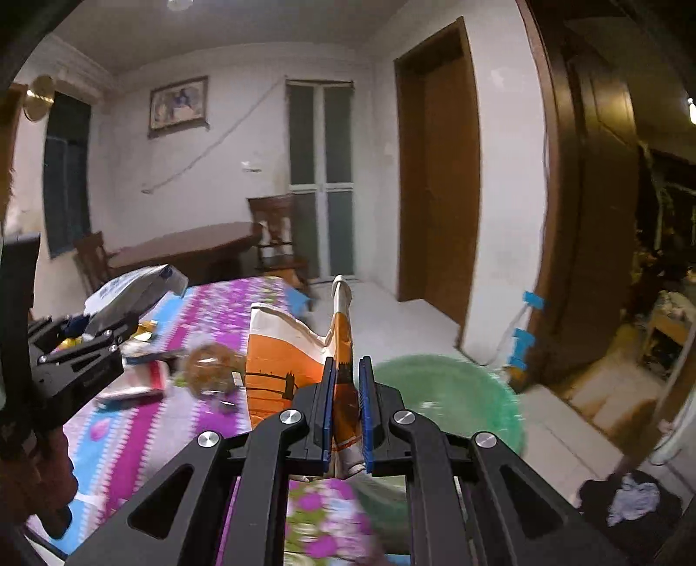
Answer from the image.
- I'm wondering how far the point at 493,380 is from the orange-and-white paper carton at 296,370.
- 33.9 cm
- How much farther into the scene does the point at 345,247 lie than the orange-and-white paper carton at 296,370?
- I'd say 261.8 cm.
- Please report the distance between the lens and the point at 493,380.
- The camera is 34.4 cm from the point at 493,380.
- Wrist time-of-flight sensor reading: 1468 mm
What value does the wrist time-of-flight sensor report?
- The wrist time-of-flight sensor reports 1468 mm.
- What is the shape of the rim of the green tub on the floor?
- The rim of the green tub is round.
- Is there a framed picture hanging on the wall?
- Yes, a framed picture is hanging on the wall.
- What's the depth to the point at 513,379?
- Its depth is about 116.7 cm.
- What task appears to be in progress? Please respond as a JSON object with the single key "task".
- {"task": "moving a crumpled orange-and-white packet with a gripper, possibly to place it in the green tub"}
